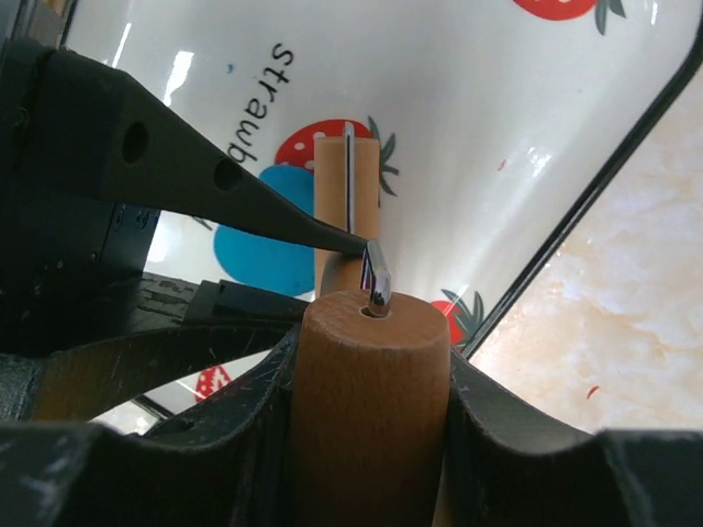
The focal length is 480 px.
**Question:** Of the point at (462, 34) and the point at (75, 485), which one is farther from the camera?
**Answer:** the point at (462, 34)

**Question:** The point at (444, 283) to the point at (75, 485), how far?
**Answer:** 0.229m

**Question:** Quick one: depth of the point at (692, 270)?
**Answer:** 0.222m

**Question:** Tell me which of the point at (219, 403) and the point at (444, 283) is more distant from the lens.
**Answer:** the point at (444, 283)

**Question:** If I drew a straight line from the point at (478, 195) to the point at (219, 403), how long would it be?
**Answer:** 0.183m

**Question:** the camera and the point at (477, 123) less than 0.3m apart? Answer yes or no.
**Answer:** yes

